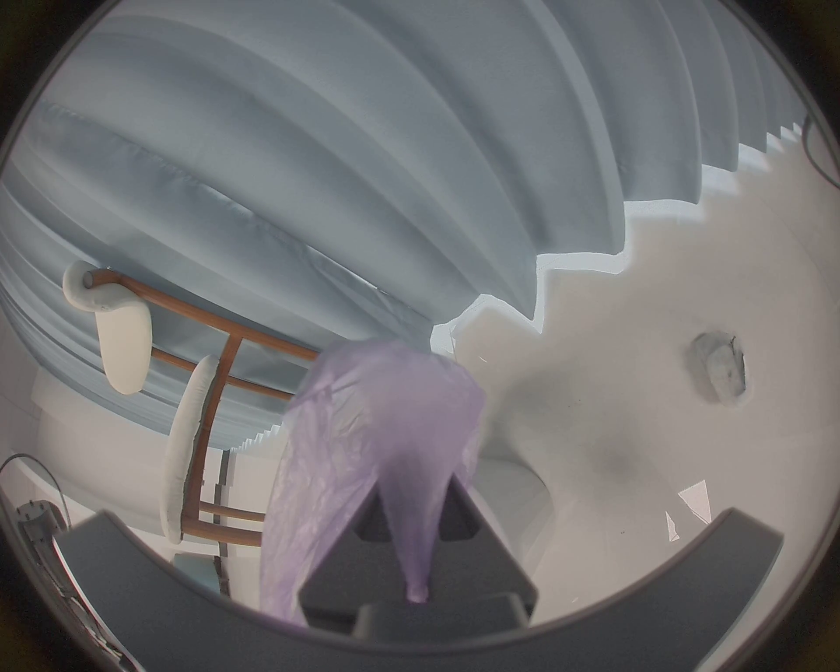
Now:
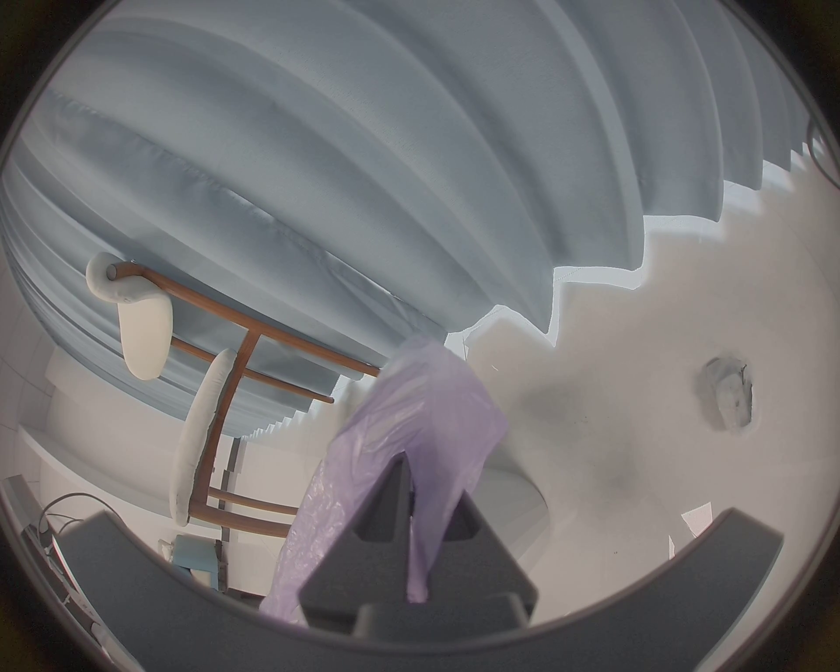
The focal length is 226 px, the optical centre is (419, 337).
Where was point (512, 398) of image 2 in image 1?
[503, 387]
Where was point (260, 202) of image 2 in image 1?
[239, 197]
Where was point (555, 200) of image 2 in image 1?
[536, 187]
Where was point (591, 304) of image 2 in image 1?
[576, 289]
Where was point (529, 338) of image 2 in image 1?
[515, 326]
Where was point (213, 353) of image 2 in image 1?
[194, 362]
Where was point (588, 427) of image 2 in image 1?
[582, 410]
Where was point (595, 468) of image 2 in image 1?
[593, 450]
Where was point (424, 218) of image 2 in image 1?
[407, 209]
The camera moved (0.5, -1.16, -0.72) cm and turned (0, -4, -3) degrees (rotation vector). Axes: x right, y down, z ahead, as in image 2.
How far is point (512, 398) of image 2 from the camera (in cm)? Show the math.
In image 1: (503, 387)
Lens distortion: small
With the camera's turn undone = (503, 387) rotated by (0, 4, 3) degrees = (519, 393)
Disparity in x = 519 - 512 = 7 px, too small to triangulate
Depth by eye ≈ 38.0 cm
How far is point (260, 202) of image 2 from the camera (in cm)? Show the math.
In image 1: (239, 197)
Lens distortion: too large to triangulate
Depth by eye ≈ 23.4 cm
